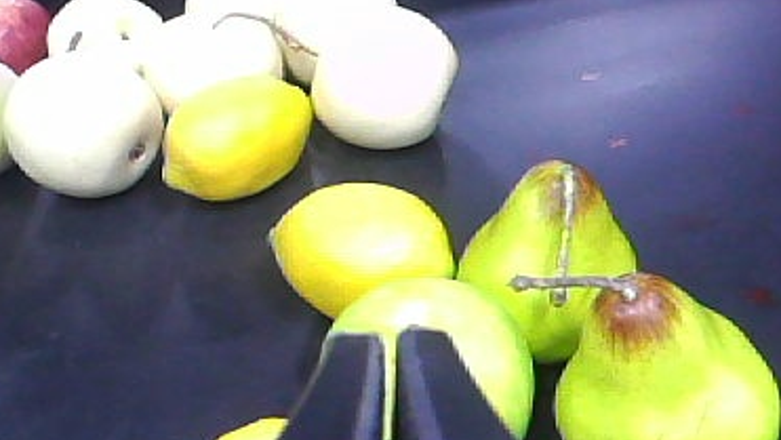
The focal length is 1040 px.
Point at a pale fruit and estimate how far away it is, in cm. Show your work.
Position in the image: (358, 234)
Edges: (281, 268), (436, 214)
Size in the image = sqrt((436 - 281)^2 + (268 - 214)^2) = 164 px
Physical size ≈ 7.6 cm
Distance = focal length * physical size / size in the image = 1040 * 7.6 / 164 = 48.2 cm
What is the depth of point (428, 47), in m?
0.581
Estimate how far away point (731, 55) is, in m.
0.643
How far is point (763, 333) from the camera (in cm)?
44.9
